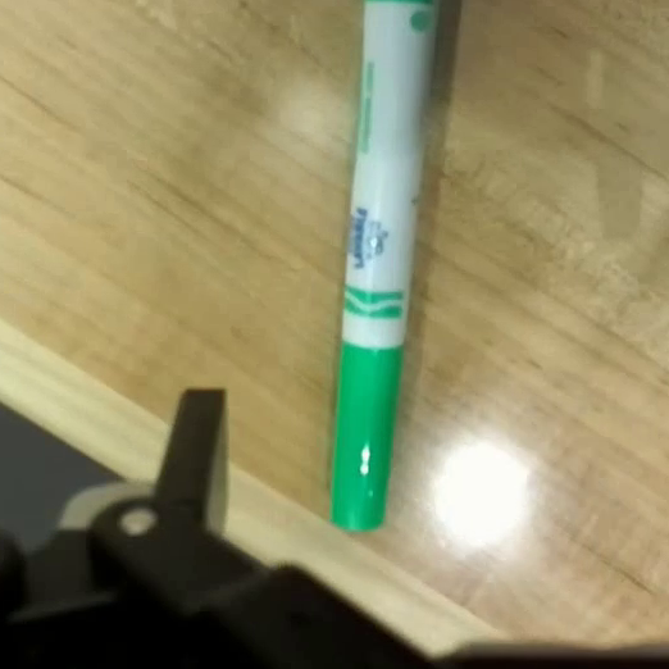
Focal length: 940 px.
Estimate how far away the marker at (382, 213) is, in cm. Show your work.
Real size ≈ 1.5 cm
Endpoints: (350, 211), (418, 217)
Size in the image = √((418 - 350)² + (217 - 211)²) = 68 px
Distance = focal length × real size / size in the image = 940 × 1.5 / 68 = 20.7 cm
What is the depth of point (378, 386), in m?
0.21
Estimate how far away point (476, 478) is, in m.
0.23
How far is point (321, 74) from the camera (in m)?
0.21
